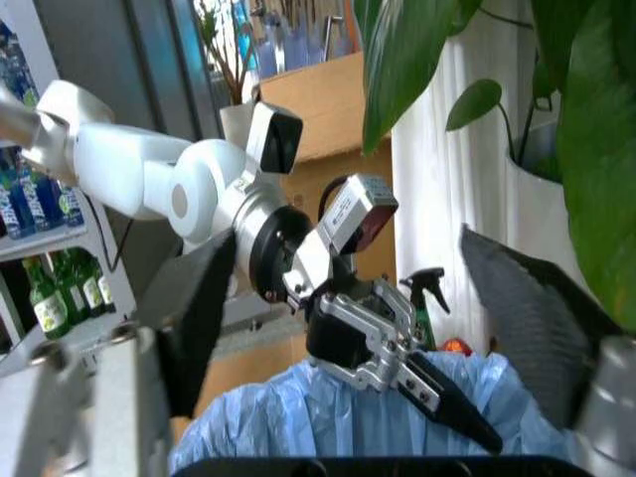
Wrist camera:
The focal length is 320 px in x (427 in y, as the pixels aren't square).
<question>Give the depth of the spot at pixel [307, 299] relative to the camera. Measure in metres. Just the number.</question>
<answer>0.240</answer>
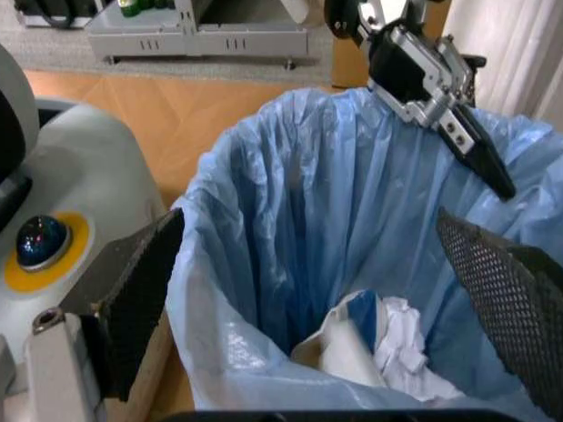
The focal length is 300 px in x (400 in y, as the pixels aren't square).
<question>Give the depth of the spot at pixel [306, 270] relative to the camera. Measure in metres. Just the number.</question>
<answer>0.309</answer>
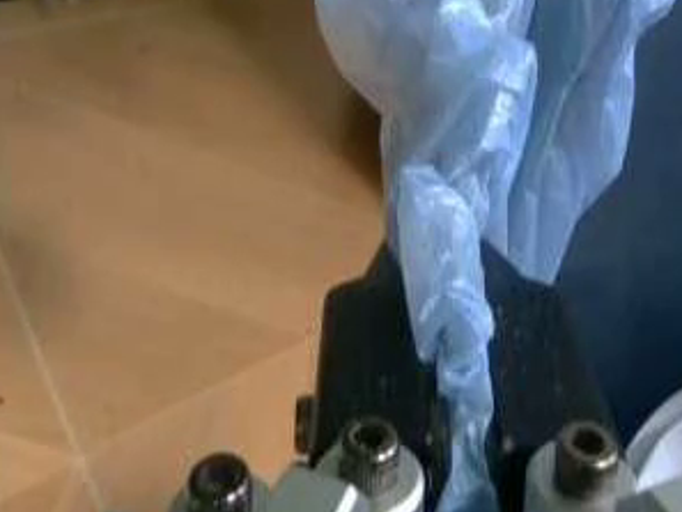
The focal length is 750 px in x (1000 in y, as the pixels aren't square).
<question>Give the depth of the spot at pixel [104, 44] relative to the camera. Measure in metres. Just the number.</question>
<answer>0.809</answer>
